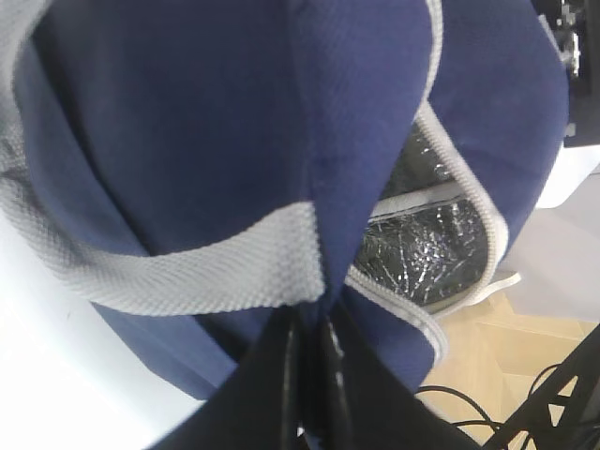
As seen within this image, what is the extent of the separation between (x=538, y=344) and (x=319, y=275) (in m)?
1.686

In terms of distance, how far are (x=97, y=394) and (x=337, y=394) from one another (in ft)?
0.736

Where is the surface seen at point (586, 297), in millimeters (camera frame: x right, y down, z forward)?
(705, 217, 1147)

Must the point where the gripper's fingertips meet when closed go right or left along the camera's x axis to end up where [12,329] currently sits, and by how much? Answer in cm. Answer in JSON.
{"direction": "left", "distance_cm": 14.9}

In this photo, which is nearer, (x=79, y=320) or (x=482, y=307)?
(x=79, y=320)

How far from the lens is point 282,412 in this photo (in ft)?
0.230

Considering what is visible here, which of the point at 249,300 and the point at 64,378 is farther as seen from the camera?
the point at 64,378

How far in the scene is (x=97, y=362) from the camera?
10.04 inches

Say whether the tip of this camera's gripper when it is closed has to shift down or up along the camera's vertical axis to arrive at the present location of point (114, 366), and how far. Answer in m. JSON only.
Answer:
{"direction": "down", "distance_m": 0.052}

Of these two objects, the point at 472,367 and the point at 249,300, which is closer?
the point at 249,300

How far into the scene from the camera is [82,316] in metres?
0.253

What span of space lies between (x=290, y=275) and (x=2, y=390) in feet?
0.701

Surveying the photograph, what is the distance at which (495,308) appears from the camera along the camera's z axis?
145.0cm

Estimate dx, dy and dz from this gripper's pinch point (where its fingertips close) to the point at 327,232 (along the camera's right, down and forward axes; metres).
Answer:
(0.003, -0.030, -0.022)

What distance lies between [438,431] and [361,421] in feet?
0.035

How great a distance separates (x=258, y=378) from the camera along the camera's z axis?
0.263 ft

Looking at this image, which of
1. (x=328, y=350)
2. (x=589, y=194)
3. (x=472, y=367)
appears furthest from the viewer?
(x=472, y=367)

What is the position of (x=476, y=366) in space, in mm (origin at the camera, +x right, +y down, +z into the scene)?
(531, 471, 1399)

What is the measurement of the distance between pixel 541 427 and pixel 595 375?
0.095 metres

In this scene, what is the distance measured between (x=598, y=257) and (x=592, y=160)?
0.686 metres

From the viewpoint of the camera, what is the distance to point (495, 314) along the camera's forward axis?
4.754 ft

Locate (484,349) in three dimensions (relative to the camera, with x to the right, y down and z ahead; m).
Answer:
(0.562, 0.426, 1.418)

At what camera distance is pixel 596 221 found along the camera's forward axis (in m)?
1.002

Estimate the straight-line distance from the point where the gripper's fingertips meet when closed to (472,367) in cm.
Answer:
143.5

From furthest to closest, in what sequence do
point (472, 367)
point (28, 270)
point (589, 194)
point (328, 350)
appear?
point (472, 367), point (589, 194), point (28, 270), point (328, 350)

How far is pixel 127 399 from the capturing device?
0.261 metres

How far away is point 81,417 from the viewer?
24.9cm
